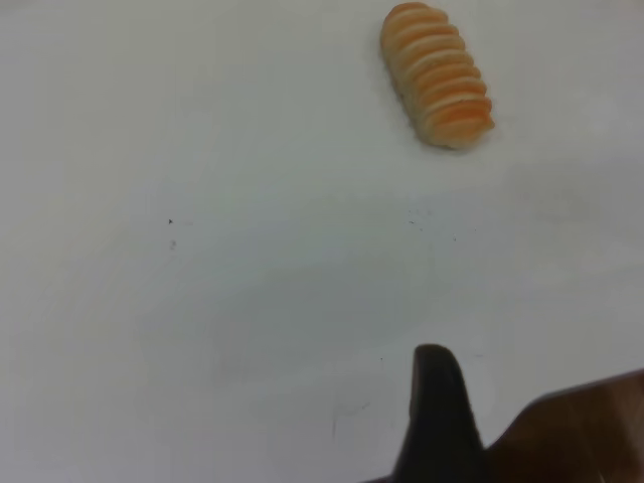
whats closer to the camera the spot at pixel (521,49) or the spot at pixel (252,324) the spot at pixel (252,324)
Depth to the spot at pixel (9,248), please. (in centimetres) 49.7cm
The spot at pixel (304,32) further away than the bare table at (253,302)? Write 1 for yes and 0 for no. 1
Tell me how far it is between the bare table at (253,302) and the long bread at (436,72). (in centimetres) 23.2cm
